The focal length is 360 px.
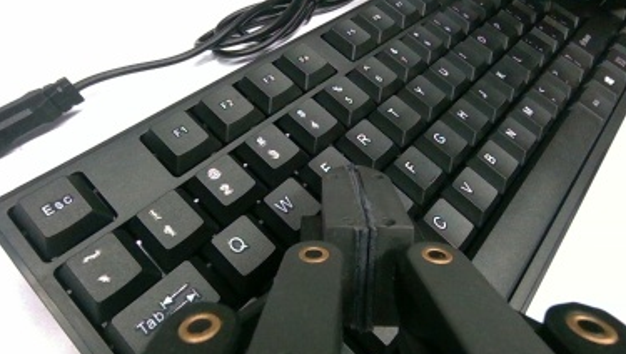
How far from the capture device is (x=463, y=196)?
0.12 m

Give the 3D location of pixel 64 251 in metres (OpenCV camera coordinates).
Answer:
(-0.064, 0.019, 0.095)

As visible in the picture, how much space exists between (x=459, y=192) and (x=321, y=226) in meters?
0.07

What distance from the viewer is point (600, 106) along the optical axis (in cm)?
16.5

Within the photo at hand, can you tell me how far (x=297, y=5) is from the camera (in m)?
0.18

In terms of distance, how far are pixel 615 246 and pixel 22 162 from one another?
0.22 metres

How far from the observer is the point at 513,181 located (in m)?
0.14

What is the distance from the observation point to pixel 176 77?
154 mm

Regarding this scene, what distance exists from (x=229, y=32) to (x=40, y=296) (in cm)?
11.9

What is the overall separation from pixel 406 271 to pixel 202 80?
12.4 centimetres

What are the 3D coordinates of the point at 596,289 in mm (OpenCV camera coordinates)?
(106, 42, 132)

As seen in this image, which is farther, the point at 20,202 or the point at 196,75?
the point at 196,75

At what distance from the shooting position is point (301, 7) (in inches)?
6.96

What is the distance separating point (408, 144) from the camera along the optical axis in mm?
135

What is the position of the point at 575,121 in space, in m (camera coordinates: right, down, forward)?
(0.116, -0.025, 0.156)

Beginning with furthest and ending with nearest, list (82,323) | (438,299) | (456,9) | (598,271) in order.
(456,9) > (598,271) > (82,323) > (438,299)

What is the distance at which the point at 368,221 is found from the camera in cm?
7.6

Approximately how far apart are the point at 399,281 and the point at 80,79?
14.5cm

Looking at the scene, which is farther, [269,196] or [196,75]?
[196,75]

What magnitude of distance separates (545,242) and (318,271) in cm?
10.1

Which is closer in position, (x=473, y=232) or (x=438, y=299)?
(x=438, y=299)

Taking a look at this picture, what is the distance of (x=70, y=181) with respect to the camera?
10.1 centimetres

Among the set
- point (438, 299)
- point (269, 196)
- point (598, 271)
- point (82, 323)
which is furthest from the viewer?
point (598, 271)
